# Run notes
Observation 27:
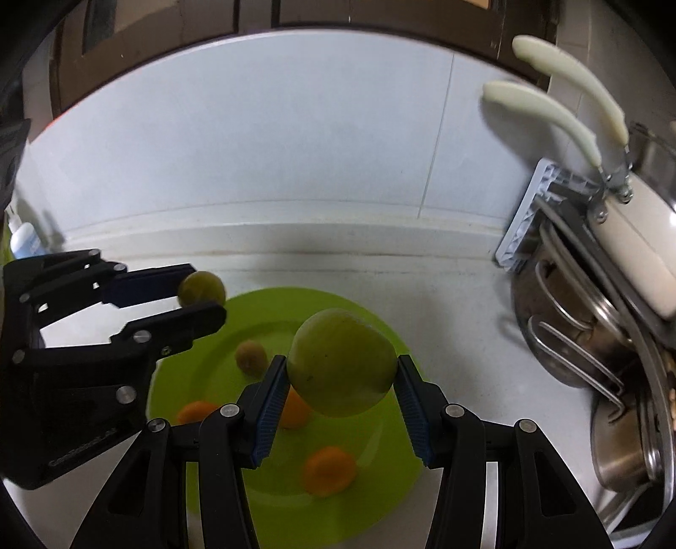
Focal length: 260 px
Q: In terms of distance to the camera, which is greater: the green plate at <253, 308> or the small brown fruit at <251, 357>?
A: green plate
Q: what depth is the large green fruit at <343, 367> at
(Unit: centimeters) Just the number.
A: 9.5
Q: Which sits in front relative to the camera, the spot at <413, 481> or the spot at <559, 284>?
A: spot at <413, 481>
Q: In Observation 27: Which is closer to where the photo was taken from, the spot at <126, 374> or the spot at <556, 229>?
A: spot at <126, 374>
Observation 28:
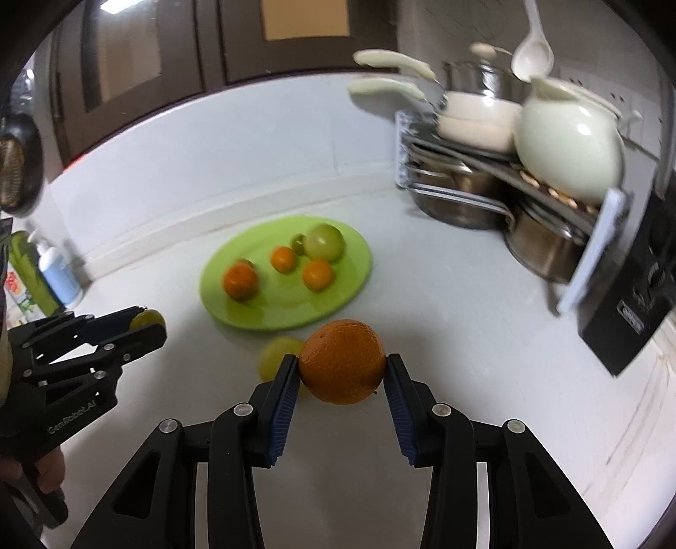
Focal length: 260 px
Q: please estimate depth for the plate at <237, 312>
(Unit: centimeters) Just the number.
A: 27.0
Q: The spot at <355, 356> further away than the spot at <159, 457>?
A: yes
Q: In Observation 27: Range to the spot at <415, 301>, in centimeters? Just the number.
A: 27.2
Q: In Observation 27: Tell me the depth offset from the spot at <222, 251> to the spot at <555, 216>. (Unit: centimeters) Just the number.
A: -10.8
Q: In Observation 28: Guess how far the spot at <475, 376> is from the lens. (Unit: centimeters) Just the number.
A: 20.8
